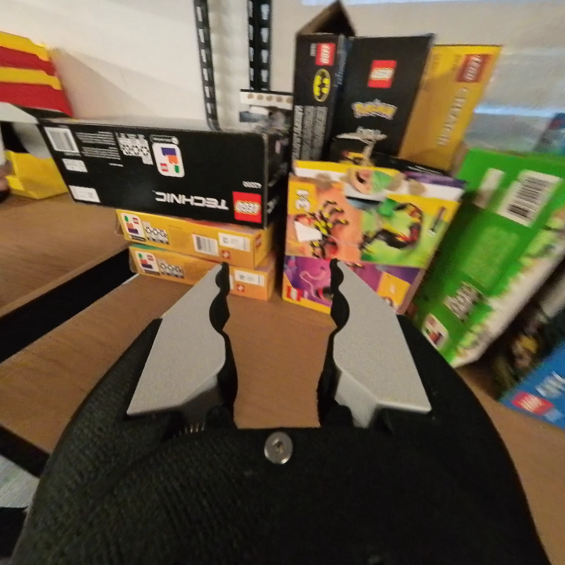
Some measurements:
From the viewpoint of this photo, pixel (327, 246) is 246 millimetres away.
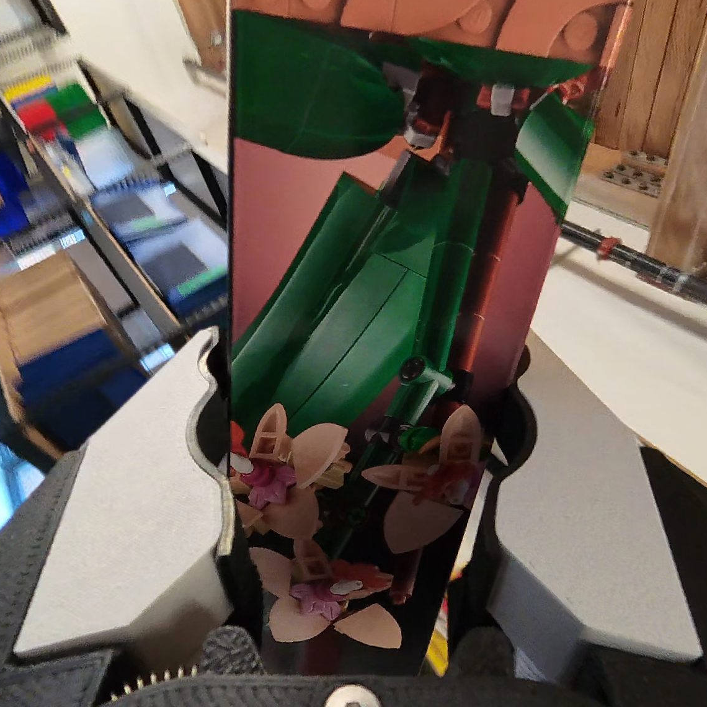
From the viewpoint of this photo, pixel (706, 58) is 1500 millimetres away.
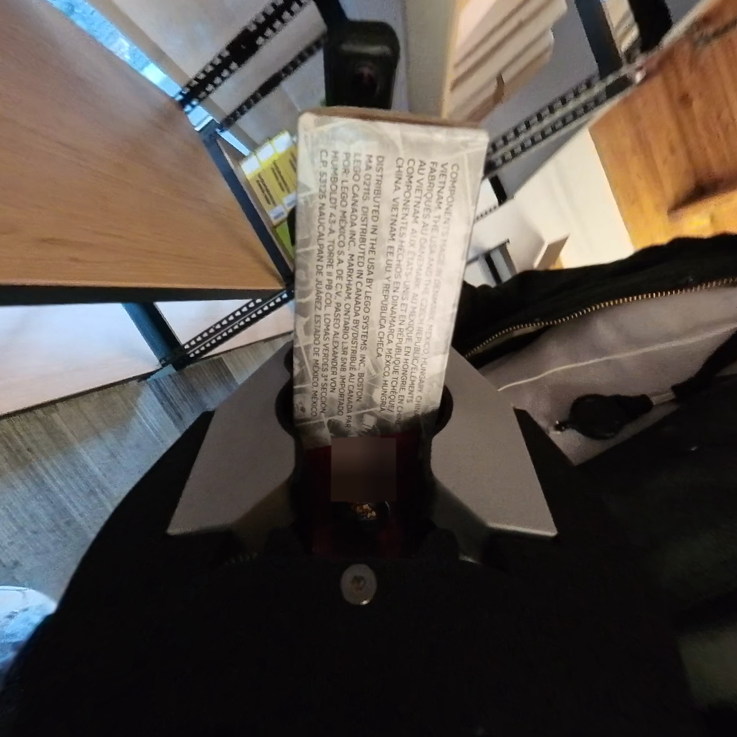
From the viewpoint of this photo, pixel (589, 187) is 2762 millimetres away.
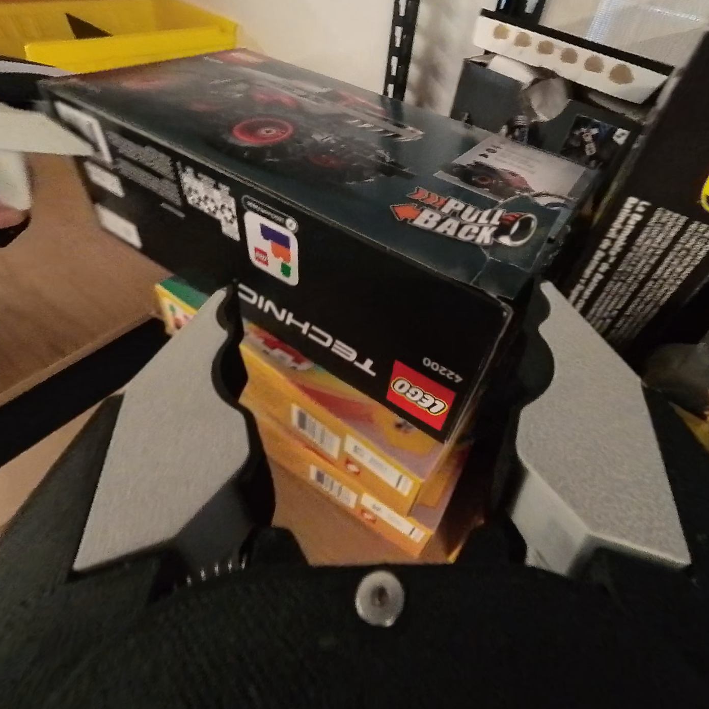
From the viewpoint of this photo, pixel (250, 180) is 160 millimetres away.
